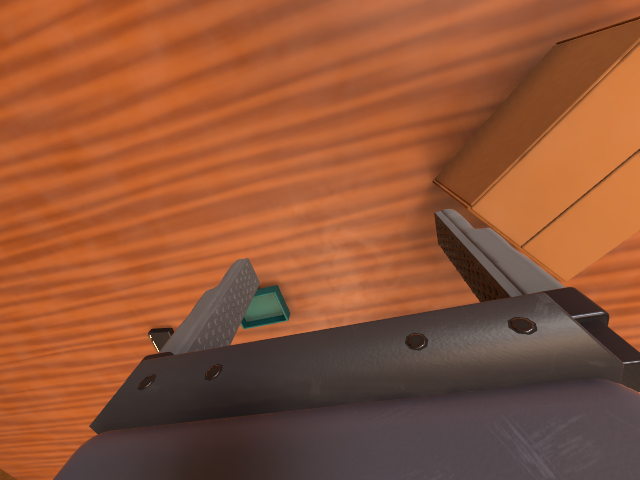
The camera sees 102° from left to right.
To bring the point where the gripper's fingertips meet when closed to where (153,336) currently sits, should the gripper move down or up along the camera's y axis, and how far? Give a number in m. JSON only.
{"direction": "down", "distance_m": 0.137}

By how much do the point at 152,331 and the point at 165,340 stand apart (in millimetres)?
23

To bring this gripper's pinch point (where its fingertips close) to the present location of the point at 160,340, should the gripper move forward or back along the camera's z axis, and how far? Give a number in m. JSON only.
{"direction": "forward", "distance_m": 0.234}

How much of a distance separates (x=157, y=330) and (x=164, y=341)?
20mm

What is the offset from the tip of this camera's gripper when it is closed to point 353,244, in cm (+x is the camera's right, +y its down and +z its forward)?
(2.8, -0.1, 15.2)

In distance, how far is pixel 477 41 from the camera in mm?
217

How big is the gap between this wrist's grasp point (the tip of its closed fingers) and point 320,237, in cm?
15.2

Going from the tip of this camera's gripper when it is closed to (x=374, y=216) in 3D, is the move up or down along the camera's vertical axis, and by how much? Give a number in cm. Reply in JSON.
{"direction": "up", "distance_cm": 3.2}

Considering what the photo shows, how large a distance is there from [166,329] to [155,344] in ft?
0.111

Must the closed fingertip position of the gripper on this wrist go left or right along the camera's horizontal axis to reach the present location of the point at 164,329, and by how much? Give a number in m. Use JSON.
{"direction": "left", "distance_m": 0.241}

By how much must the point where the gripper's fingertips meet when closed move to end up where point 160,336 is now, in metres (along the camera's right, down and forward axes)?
(-0.247, 0.136, 0.231)

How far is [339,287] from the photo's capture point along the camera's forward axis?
0.336 metres

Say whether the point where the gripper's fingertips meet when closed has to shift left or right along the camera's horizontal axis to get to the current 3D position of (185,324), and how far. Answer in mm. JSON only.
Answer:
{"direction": "left", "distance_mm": 70}

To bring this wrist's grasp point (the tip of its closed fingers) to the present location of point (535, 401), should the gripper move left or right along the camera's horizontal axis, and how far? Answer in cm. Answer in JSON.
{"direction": "right", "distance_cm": 2.2}

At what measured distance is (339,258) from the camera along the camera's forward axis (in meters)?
0.317

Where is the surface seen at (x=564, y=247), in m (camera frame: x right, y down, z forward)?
(0.185, 0.006, 0.198)

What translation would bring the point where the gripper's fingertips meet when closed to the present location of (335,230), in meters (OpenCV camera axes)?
(0.007, -0.017, 0.146)

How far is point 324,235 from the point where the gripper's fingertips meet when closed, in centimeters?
15.0

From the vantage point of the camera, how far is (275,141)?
26.3 centimetres

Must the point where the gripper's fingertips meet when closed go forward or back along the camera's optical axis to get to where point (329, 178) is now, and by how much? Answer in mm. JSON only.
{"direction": "forward", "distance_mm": 120}
